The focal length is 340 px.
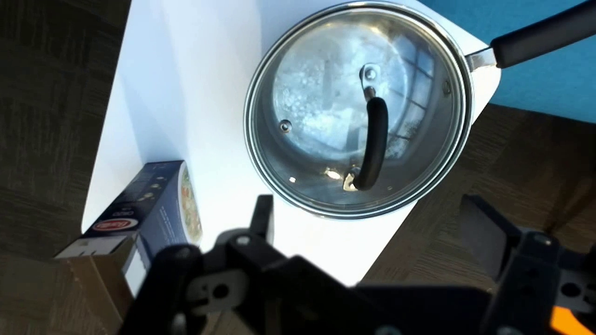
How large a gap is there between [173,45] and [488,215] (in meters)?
0.297

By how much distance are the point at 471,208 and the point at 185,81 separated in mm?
283

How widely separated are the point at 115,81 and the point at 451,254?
1.275 metres

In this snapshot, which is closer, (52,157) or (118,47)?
(118,47)

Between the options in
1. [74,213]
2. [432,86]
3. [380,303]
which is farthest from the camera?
[74,213]

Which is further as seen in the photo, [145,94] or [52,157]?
[52,157]

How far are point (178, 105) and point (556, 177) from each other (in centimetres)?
128.1

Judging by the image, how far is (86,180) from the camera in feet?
3.471

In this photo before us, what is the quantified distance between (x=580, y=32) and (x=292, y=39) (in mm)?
193

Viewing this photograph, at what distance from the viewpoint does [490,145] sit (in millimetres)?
1088

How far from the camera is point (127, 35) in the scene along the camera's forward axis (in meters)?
0.310

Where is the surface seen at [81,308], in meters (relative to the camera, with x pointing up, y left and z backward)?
(-0.528, 0.828, -1.291)

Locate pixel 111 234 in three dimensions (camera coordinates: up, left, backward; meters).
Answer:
(-0.049, 0.143, -0.257)

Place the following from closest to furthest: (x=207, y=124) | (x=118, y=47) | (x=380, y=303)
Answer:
(x=380, y=303), (x=207, y=124), (x=118, y=47)

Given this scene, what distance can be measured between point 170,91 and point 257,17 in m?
0.111

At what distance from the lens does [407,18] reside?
0.761 feet

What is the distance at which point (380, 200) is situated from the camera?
293 millimetres

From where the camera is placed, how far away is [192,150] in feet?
1.206

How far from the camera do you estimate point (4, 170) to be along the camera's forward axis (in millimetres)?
1030

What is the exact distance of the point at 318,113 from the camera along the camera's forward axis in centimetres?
34.6

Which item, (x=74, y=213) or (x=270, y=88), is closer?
(x=270, y=88)

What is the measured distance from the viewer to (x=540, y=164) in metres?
1.129

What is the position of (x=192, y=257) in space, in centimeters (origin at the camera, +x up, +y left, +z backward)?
(-2.7, 3.3, -10.5)
